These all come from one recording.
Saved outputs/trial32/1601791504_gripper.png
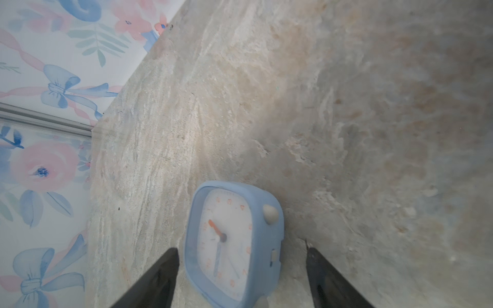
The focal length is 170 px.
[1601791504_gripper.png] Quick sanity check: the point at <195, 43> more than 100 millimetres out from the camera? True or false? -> True.
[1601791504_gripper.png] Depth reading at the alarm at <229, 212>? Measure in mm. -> Roughly 156 millimetres from the viewpoint.
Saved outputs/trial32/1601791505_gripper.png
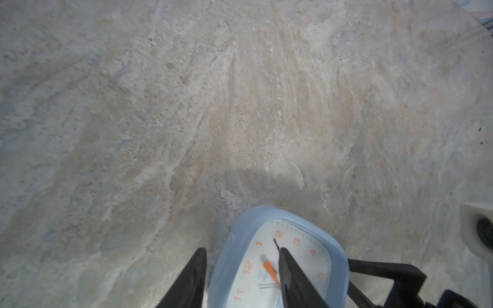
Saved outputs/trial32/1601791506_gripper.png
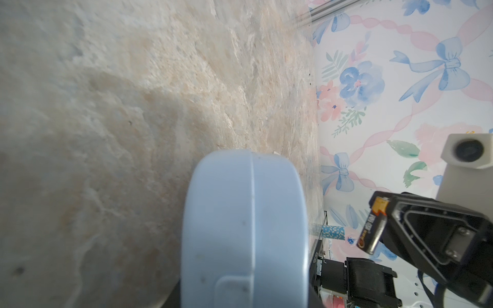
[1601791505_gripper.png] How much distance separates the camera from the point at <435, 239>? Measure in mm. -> Approximately 269 millimetres.
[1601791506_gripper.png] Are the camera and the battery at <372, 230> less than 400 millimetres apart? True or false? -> True.
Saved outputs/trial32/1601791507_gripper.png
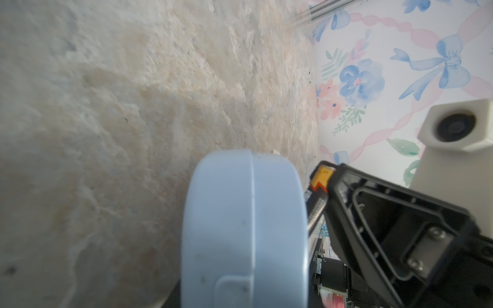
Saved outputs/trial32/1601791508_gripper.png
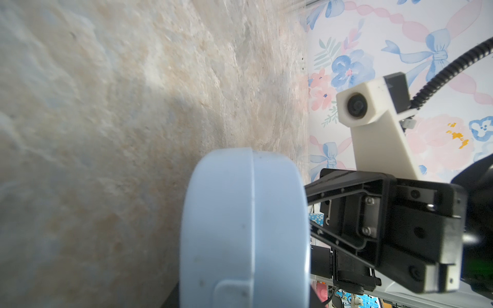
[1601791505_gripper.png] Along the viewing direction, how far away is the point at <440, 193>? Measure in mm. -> About 284 millimetres.
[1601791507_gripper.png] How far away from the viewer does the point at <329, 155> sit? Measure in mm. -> About 691 millimetres from the camera.
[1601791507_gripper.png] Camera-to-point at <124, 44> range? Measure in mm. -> 85 millimetres or so.
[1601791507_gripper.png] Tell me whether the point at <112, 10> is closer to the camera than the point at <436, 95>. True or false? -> True.
